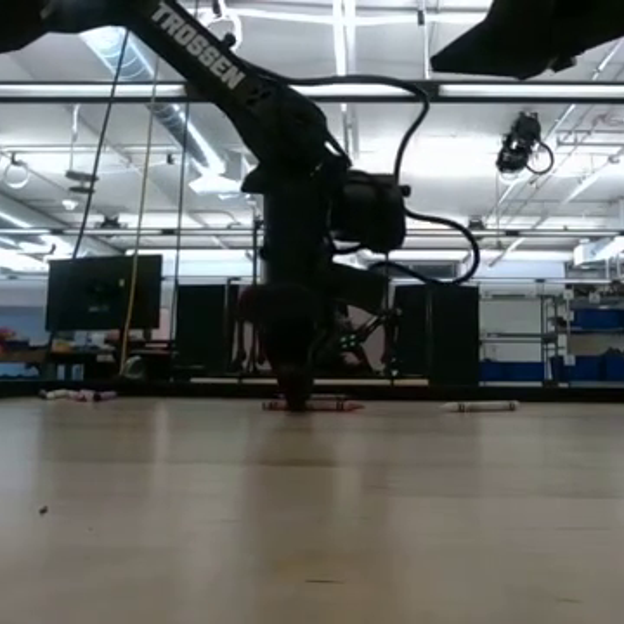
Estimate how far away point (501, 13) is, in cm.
31.9
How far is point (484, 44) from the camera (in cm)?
39.1
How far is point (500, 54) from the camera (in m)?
0.386
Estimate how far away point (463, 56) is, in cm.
40.2
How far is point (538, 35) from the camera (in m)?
0.316
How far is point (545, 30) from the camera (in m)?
0.315
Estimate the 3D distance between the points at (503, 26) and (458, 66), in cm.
8.9
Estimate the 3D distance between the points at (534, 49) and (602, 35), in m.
0.082
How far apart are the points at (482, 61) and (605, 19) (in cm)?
8.0
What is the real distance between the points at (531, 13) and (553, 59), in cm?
2.9
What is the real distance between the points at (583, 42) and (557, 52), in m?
0.070
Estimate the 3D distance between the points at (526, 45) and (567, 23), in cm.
6.8
